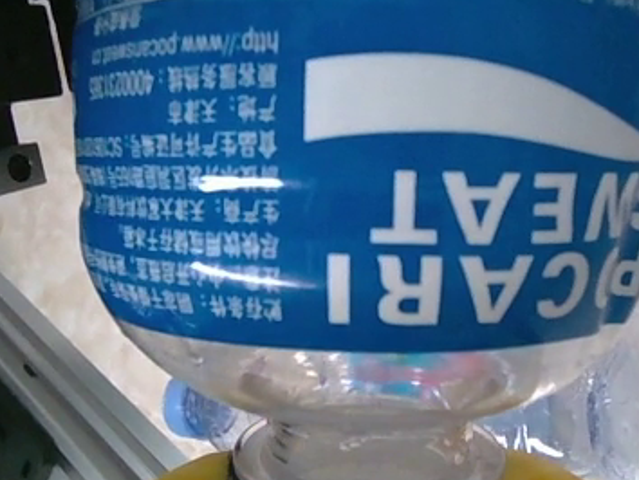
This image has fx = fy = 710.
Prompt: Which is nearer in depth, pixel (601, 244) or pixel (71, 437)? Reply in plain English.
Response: That would be pixel (601, 244).

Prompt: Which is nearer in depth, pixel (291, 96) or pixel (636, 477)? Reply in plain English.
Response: That would be pixel (291, 96).

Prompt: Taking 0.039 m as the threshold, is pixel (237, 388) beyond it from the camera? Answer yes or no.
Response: Yes.

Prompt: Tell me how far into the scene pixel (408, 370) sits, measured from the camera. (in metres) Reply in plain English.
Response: Depth: 0.058 m.

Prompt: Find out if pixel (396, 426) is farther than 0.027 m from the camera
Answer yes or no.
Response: Yes.

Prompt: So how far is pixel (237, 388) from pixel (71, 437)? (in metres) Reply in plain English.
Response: Straight line: 0.395 m.

